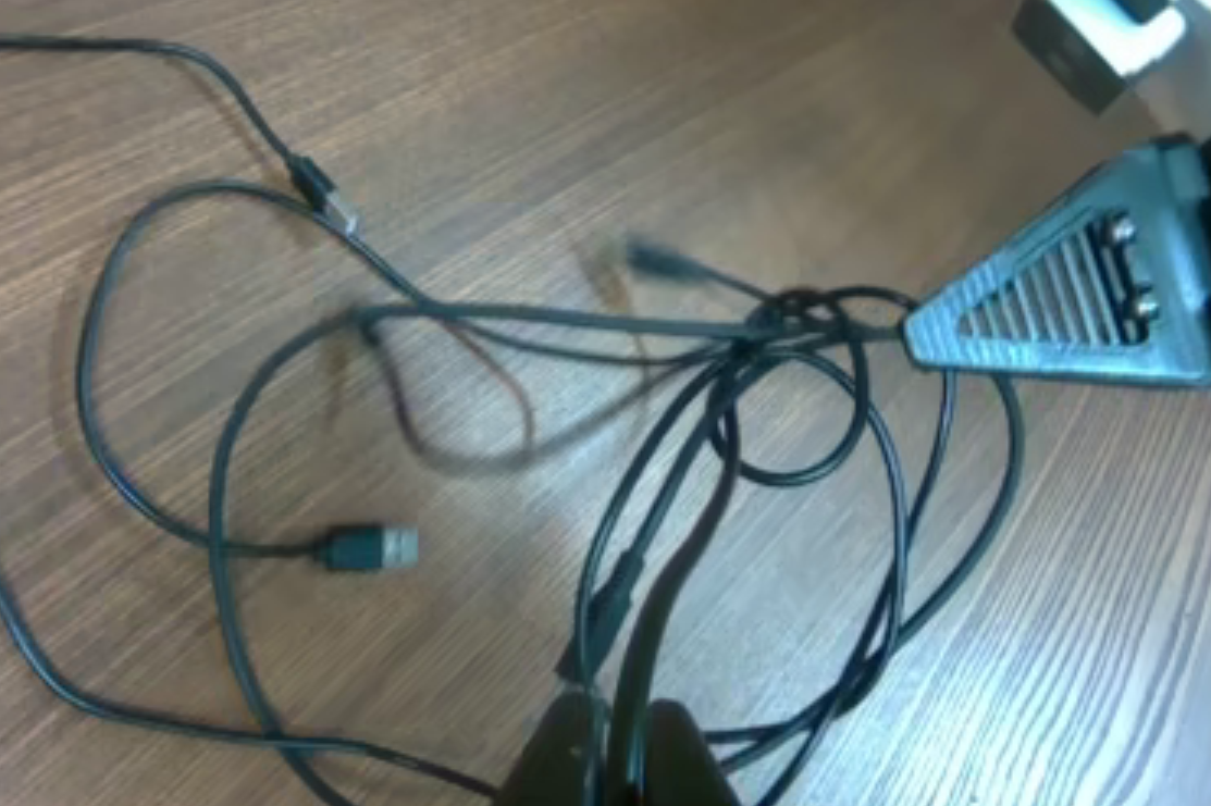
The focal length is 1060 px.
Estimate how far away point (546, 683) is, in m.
0.36
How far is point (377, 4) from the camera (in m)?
0.43
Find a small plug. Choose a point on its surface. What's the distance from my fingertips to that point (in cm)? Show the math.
Where the fingertips would meet: pixel (617, 749), depth ≈ 9.5 cm
Small plug: pixel (360, 549), depth ≈ 33.7 cm
Ahead = object depth - fingertip depth = 33.7 - 9.5 = 24.2 cm
Right of the fingertips ≈ -8.4 cm
Down from the fingertips ≈ 2.2 cm
Distance = √(ahead² + right² + down²) = √(24.2² + (-8.4)² + 2.2²) = 25.7 cm
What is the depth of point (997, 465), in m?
0.56
